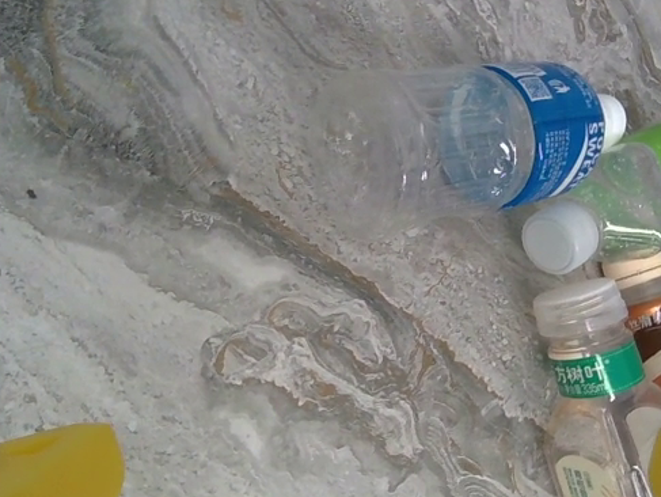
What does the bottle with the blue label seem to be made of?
clear plastic
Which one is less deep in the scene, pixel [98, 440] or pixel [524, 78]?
pixel [98, 440]
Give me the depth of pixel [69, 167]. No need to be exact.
19cm
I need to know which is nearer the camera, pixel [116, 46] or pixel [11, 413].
pixel [11, 413]
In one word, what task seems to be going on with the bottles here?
sorting
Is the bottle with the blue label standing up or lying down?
lying down
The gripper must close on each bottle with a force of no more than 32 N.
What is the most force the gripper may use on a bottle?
The gripper may use at most 32 N on a bottle.
